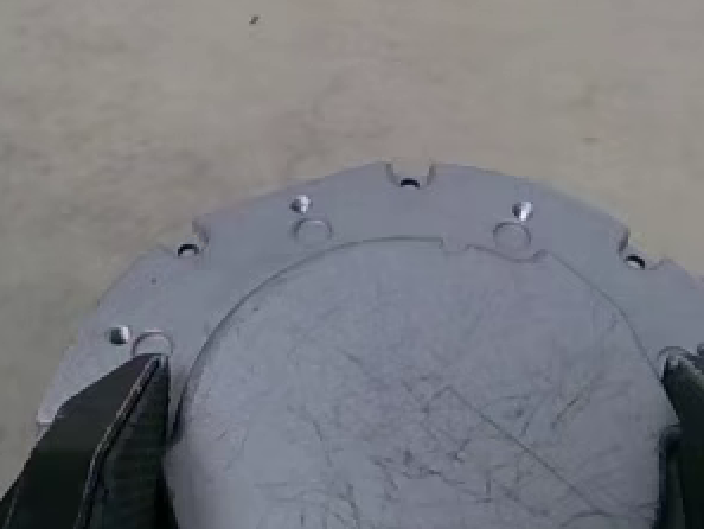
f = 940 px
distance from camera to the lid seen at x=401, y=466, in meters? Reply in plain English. The distance between the lens and the lid seen at x=401, y=466 is 0.096m.
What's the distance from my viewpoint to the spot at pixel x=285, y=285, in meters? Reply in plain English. In camera coordinates, the spot at pixel x=285, y=285 has a depth of 0.109m.
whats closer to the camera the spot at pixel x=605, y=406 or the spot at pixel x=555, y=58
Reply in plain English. Out of the spot at pixel x=605, y=406 and the spot at pixel x=555, y=58, closest to the camera is the spot at pixel x=605, y=406.
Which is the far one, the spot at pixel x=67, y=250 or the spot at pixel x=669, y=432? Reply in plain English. For the spot at pixel x=67, y=250 versus the spot at pixel x=669, y=432, the deeper object is the spot at pixel x=67, y=250.
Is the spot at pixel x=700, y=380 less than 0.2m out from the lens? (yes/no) yes
